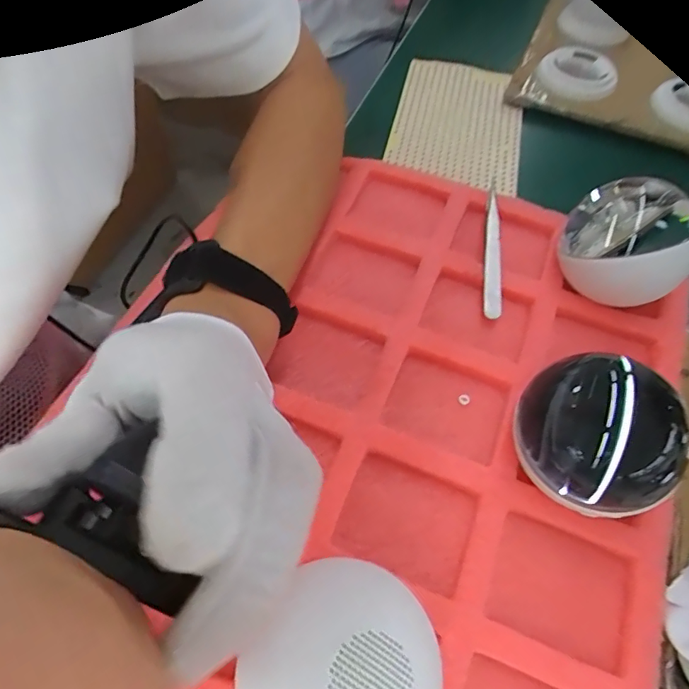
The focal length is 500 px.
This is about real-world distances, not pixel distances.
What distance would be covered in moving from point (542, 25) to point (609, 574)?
1.833ft

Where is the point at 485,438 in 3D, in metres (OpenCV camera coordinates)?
(0.080, 0.053, 0.286)

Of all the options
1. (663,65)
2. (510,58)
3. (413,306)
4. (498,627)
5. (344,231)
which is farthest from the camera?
(510,58)

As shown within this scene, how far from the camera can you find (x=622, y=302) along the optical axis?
32.0 cm

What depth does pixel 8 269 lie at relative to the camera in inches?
9.95

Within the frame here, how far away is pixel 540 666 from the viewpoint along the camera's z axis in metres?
0.22

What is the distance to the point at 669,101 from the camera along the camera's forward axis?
48.7cm

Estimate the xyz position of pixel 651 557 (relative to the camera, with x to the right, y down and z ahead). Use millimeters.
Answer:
(154, 106, 251)

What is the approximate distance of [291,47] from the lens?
0.34 metres

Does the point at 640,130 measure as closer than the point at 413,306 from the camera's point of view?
No

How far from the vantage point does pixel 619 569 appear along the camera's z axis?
0.25m

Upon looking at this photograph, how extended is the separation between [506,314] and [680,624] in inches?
7.35

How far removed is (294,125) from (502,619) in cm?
30.3

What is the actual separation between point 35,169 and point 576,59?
0.52m

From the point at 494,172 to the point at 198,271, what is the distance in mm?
301

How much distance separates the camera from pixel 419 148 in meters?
0.45

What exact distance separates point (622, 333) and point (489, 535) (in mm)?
163

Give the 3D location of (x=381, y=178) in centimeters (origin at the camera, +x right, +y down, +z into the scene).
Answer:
(2.9, -13.0, 39.4)

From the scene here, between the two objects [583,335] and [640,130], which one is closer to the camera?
[583,335]

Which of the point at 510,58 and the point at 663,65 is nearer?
the point at 663,65

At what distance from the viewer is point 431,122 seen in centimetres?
47.1

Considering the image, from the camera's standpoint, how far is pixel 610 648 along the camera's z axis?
22.8cm

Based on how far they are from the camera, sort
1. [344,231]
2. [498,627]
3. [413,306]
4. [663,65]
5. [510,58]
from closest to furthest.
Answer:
[498,627]
[413,306]
[344,231]
[663,65]
[510,58]
